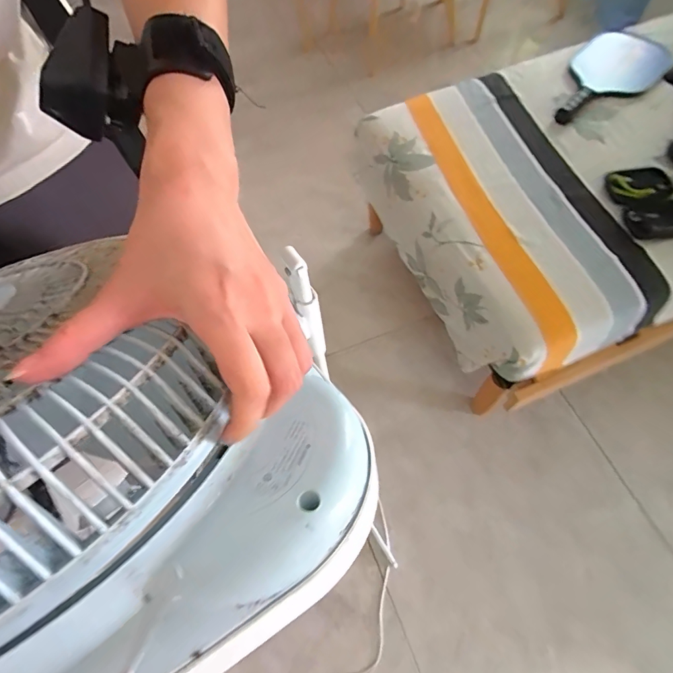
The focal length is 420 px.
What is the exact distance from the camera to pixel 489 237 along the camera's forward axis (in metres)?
0.832

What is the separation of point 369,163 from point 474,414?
689mm

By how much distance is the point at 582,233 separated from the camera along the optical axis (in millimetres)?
834

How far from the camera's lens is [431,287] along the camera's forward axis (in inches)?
38.15

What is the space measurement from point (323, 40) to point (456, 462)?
5.894ft

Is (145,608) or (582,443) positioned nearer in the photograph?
(145,608)

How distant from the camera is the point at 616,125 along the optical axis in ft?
3.195

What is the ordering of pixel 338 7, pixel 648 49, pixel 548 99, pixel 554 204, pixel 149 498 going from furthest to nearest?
pixel 338 7 > pixel 648 49 > pixel 548 99 > pixel 554 204 > pixel 149 498

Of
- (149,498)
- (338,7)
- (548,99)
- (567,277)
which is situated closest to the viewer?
(149,498)

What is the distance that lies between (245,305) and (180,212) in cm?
5.6

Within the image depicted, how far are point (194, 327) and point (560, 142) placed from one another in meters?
1.042

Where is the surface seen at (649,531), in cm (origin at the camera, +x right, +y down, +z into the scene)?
(65.7, 40.9, 86.5)

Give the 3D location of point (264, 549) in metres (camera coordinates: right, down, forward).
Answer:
(-0.033, 0.099, 0.193)

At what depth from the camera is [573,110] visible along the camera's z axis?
36.04 inches

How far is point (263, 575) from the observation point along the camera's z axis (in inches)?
7.44

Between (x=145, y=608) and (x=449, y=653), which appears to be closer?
(x=145, y=608)

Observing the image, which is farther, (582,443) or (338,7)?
(338,7)

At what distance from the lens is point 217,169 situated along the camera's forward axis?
22.0 centimetres

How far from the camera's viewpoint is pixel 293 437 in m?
0.233

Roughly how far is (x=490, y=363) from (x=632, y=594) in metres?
0.537

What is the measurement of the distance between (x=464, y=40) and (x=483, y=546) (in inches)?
75.84

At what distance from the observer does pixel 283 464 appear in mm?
220

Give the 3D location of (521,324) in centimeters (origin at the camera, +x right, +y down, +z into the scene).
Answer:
(33.1, -2.2, 74.7)
